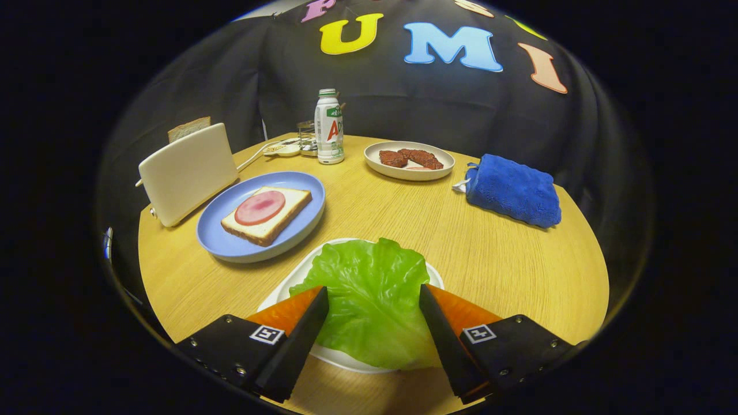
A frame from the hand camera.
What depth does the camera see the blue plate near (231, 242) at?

The blue plate near (231, 242) sits about 20.4 centimeters away.

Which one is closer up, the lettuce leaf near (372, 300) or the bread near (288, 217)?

That would be the lettuce leaf.

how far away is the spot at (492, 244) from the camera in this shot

Around 22.7 centimeters.

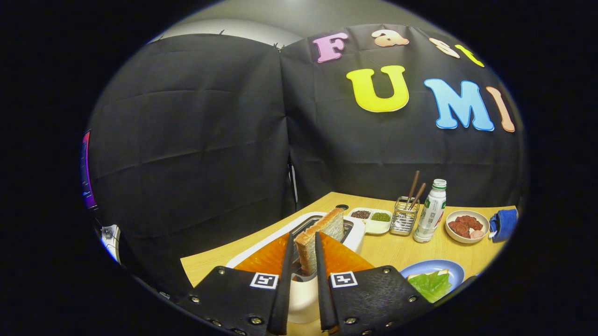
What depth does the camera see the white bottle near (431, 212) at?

The white bottle near (431, 212) sits about 27.2 centimeters away.

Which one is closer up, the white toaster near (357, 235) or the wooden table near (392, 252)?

That would be the white toaster.

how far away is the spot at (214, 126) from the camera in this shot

Around 63.5 centimeters.

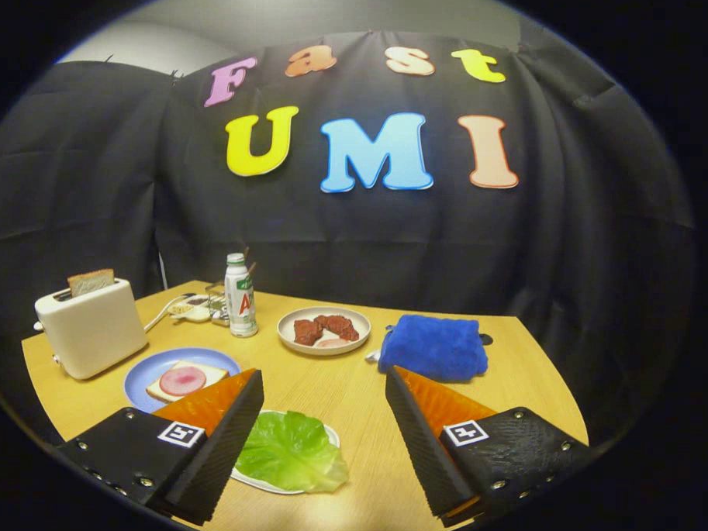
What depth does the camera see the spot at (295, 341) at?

The spot at (295, 341) sits about 49.0 centimeters away.

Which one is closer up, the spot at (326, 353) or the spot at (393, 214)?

That would be the spot at (326, 353).

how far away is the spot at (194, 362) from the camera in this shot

Around 37.7 centimeters.

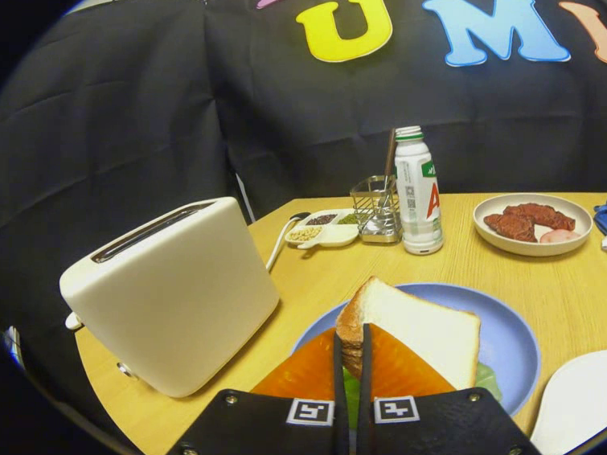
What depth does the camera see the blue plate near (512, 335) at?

The blue plate near (512, 335) sits about 15.6 centimeters away.

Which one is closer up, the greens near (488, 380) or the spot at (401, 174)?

That would be the greens near (488, 380).

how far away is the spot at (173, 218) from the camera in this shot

Around 31.4 centimeters.

